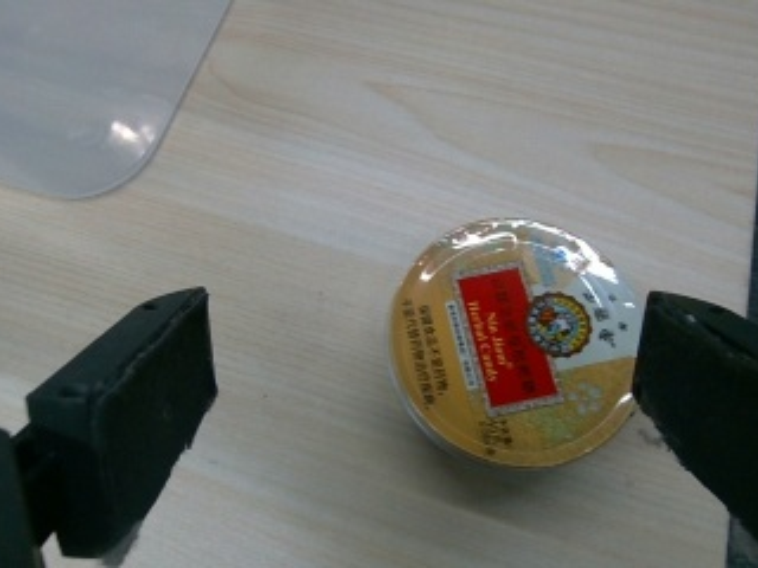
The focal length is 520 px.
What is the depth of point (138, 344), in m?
0.07
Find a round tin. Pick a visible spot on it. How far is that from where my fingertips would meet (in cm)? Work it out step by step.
Where the fingertips would meet: at (418, 313), depth: about 11.2 cm
Round tin: at (517, 313), depth: about 14.2 cm
Ahead = object depth - fingertip depth = 14.2 - 11.2 = 3.0 cm
Right of the fingertips: about 3.0 cm
Down from the fingertips: about 0.2 cm
Total distance = sqrt(ahead^2 + right^2 + down^2) = sqrt(3.0^2 + 3.0^2 + 0.2^2) = 4.2 cm
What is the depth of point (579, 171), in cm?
18.4
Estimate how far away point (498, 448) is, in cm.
13.0
